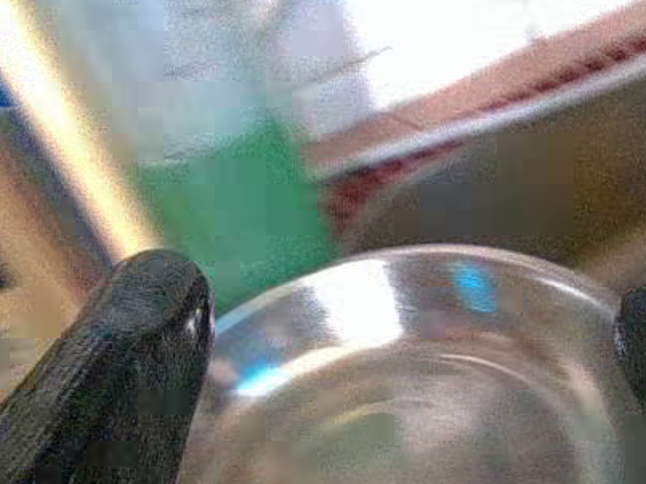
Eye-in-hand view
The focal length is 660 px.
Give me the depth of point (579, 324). 180 millimeters
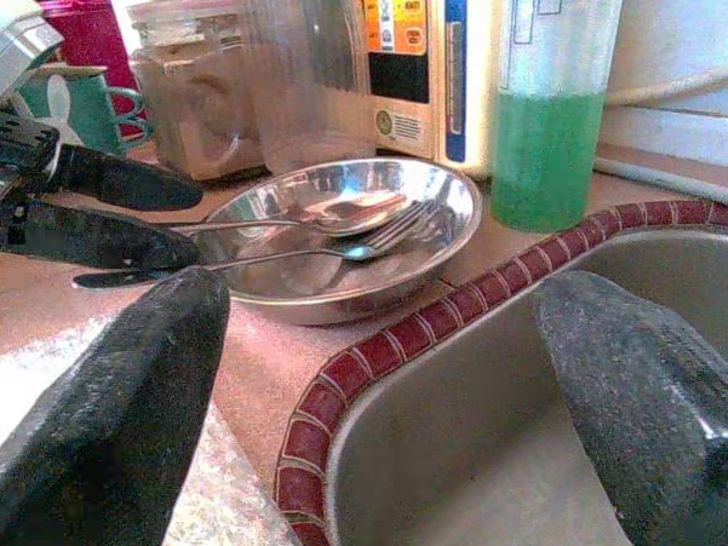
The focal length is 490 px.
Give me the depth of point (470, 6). 294 millimeters
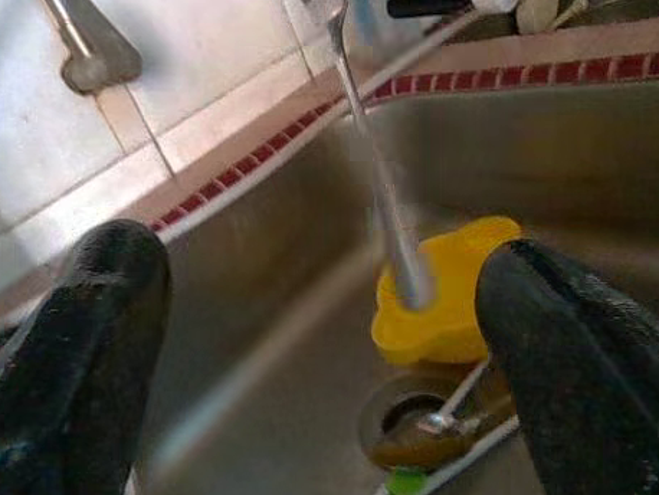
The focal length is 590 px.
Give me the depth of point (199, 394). 445 millimeters
